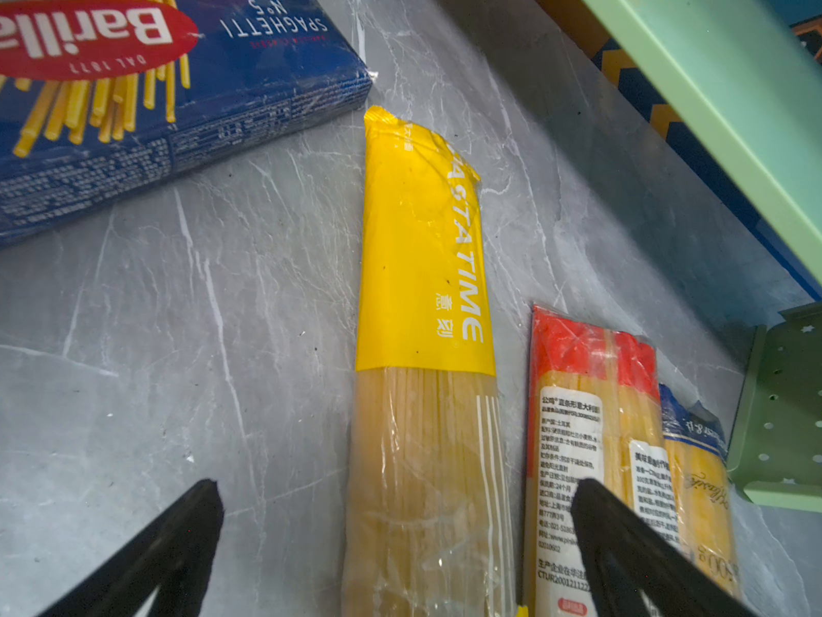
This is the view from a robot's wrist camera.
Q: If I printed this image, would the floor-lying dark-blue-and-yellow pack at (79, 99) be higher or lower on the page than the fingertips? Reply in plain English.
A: The floor-lying dark-blue-and-yellow pack at (79, 99) is higher in the image.
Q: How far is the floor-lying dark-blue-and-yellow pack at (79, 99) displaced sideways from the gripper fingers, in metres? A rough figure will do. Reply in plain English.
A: The side-to-side move that centers the gripper on the floor-lying dark-blue-and-yellow pack at (79, 99) is 0.12 m to the left.
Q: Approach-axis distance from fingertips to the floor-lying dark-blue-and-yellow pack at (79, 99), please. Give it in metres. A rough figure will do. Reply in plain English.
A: Looking down the gripper's axis, the fingertips are behind the floor-lying dark-blue-and-yellow pack at (79, 99) by 0.09 m.
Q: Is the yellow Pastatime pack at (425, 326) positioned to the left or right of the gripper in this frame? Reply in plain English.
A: The yellow Pastatime pack at (425, 326) is positioned to the gripper's right.
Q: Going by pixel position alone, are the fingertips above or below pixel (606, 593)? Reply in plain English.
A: The fingertips appear above pixel (606, 593) in the camera image.
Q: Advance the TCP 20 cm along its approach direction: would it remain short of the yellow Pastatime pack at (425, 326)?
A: no
